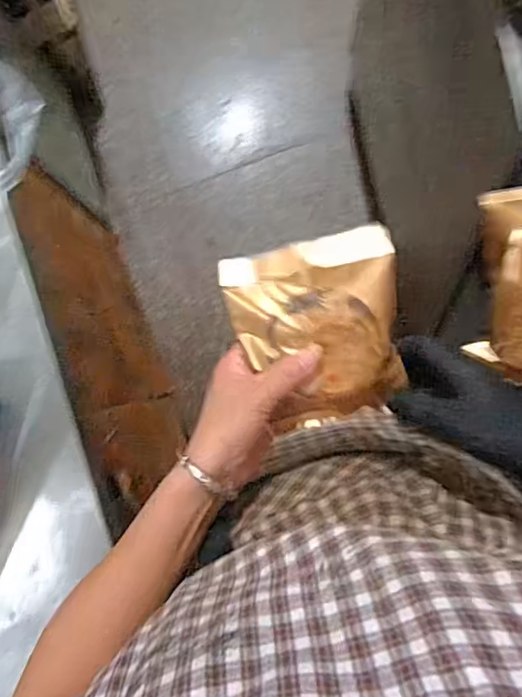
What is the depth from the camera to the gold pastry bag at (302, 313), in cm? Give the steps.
Edge pixels: (300, 241), (342, 415)
Actual span parallel to the image plane ≈ 12.8 cm
Span in the image = √((342 - 300)² + (415 - 241)²) = 179 px
Focal length ≈ 540 px
Depth = focal length · actual span / span in the image = 540 · 12.8 / 179 = 38.6 cm
